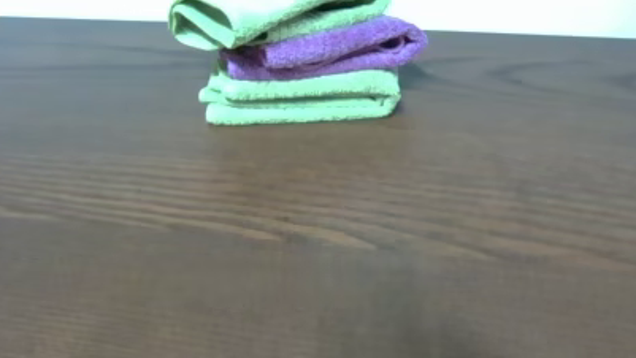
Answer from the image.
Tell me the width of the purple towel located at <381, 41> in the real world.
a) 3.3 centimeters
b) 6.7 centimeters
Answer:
a
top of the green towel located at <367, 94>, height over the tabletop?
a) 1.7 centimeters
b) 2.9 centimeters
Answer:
b
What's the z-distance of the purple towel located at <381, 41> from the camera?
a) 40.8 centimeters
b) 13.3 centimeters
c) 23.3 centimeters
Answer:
a
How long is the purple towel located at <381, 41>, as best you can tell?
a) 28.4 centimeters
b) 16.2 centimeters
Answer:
b
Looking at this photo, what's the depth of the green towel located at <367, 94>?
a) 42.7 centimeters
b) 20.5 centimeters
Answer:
a
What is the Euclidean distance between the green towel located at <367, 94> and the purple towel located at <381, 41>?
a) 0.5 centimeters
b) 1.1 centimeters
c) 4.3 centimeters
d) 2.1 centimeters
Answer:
c
